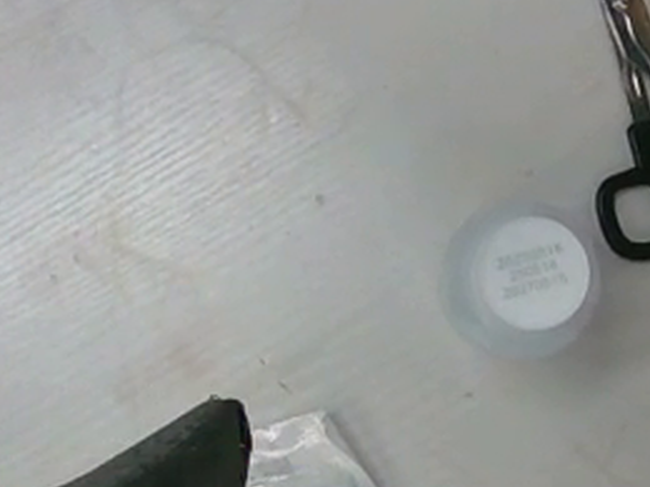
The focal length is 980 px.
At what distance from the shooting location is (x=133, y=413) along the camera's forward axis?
13.45 inches

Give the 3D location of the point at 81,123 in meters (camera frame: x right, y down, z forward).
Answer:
(-0.081, -0.040, 0.356)

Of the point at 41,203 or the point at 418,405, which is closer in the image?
the point at 418,405

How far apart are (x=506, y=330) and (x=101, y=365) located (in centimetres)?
16.2

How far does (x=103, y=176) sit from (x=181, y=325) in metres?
0.058

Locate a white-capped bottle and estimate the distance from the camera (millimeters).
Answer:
(521,280), 236 millimeters

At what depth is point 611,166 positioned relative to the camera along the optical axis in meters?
0.335

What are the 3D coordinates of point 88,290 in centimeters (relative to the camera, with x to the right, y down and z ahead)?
(-7.8, 1.7, 34.8)

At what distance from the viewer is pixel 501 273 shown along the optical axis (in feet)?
0.778

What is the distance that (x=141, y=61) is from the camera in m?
0.356

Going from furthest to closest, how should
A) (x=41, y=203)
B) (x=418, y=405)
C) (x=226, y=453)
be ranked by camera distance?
(x=41, y=203) → (x=418, y=405) → (x=226, y=453)

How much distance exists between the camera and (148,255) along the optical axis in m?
0.347

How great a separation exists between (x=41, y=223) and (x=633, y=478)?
0.221 metres

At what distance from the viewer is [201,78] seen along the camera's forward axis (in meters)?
0.353

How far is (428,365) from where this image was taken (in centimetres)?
33.3

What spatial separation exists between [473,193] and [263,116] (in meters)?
0.077

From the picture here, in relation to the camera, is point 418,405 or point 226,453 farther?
point 418,405

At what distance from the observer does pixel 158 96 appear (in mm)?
354
